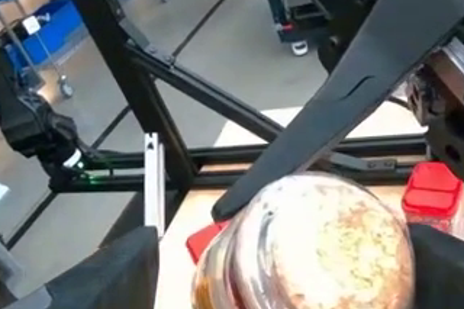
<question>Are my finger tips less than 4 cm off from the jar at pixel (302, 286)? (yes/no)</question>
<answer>yes</answer>
